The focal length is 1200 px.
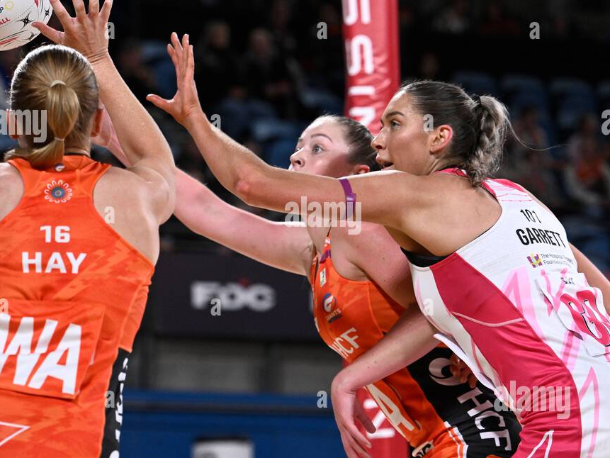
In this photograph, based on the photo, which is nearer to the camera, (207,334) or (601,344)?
(601,344)

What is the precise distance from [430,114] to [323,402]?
289cm

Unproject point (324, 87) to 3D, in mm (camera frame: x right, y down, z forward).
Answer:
(236, -1677, 14262)

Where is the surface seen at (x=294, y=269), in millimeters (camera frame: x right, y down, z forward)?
(-41, 158, 4663)

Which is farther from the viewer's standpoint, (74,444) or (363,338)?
(363,338)

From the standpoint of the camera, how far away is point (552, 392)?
3305mm

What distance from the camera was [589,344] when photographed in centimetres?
334

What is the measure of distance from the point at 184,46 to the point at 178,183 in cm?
107

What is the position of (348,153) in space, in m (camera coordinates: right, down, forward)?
(0.16, -0.28, 4.47)

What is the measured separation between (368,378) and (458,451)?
16.4 inches

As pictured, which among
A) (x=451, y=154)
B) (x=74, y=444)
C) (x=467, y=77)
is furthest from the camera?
(x=467, y=77)

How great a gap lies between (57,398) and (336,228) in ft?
4.17

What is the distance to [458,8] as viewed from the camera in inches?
648

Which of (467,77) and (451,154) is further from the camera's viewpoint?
(467,77)

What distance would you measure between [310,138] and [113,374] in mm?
1586

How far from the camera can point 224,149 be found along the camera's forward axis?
142 inches

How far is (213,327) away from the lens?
10282mm

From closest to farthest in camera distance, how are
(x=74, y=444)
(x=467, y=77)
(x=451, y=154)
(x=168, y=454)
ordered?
(x=74, y=444)
(x=451, y=154)
(x=168, y=454)
(x=467, y=77)

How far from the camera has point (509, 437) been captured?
3.86m

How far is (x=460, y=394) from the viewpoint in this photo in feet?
12.9

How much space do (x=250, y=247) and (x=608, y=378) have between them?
171 cm

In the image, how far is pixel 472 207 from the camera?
3.48 meters

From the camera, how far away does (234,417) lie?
9673 mm
